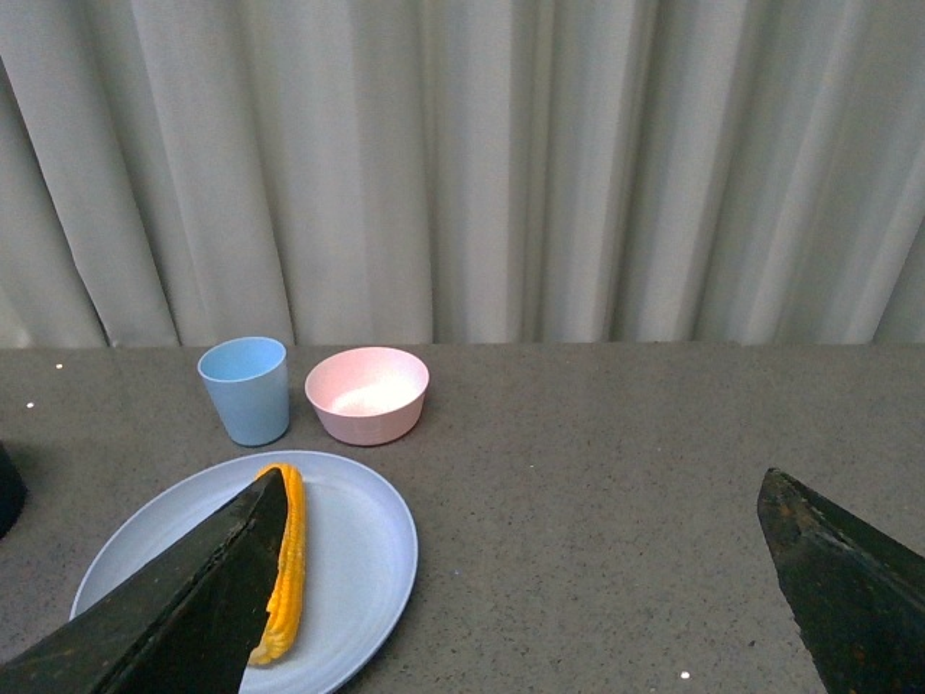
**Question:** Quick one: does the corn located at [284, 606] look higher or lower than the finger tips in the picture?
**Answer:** lower

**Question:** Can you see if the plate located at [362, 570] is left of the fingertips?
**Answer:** yes

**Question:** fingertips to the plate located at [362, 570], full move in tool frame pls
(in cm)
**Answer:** left: 8.0 cm, down: 26.6 cm, forward: 19.9 cm

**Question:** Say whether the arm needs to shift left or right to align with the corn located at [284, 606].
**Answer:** left

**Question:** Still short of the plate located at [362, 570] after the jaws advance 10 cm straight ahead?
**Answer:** yes

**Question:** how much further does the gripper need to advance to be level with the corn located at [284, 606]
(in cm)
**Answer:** about 15.2 cm

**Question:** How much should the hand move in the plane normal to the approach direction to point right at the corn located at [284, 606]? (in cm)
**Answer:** left: 12.0 cm, down: 24.4 cm

